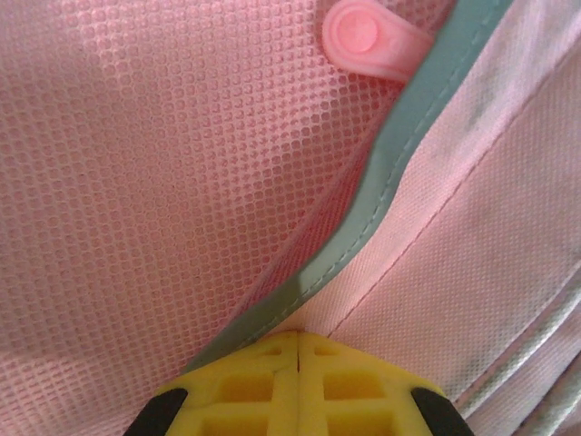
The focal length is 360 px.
Tell me the distance from the viewpoint to the spot at pixel <153, 315>. Give it in centimetres. Leave out the unit. 8.9
How far do you reckon the spot at pixel <54, 105> is from the spot at pixel <563, 191>? Give it in centimetres. Leave out the unit. 12.1
Give the 3D distance separating the spot at pixel <153, 315> and the spot at pixel <54, 359>. Give it in centimetres. Leave out the unit. 2.5
For this image, determine the depth of the spot at pixel <54, 105>. Give it in centimetres. Leave out the unit. 7.5
